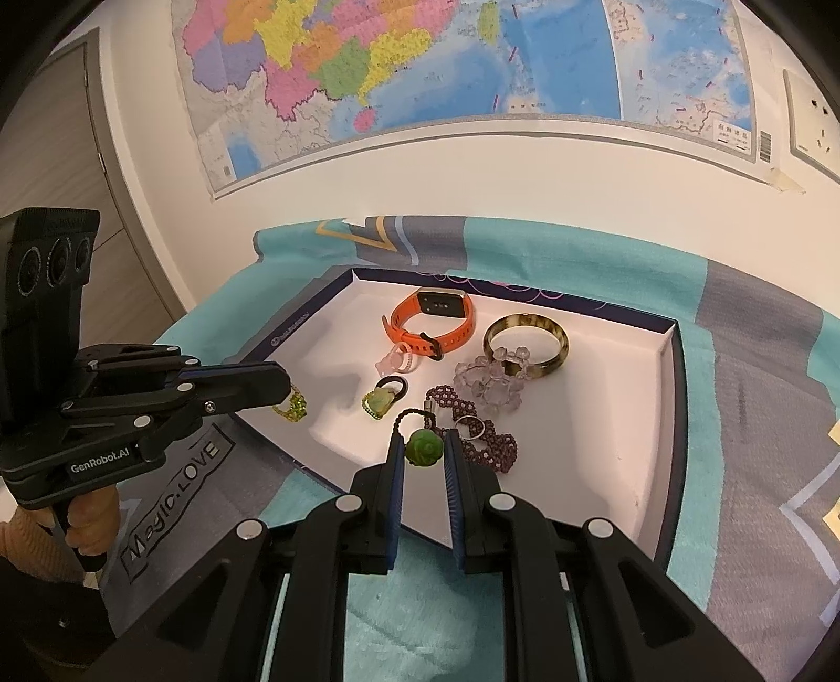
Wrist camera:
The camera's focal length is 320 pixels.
Claim one: the orange watch is bigger than the green rose bead seen at (x=424, y=448). Claim two: the green rose bead seen at (x=424, y=448) is bigger than the orange watch. Which claim is false, claim two or claim one?
[A] claim one
[B] claim two
B

If both were identical tools, which would look smaller to this wrist camera, the orange watch or the green rose bead seen at (x=424, y=448)?
[A] the green rose bead
[B] the orange watch
B

If a ripple spread out evenly in all directions from the camera, which object would it pass first, the orange watch or the green rose bead seen at (x=424, y=448)?
[A] the green rose bead
[B] the orange watch
A

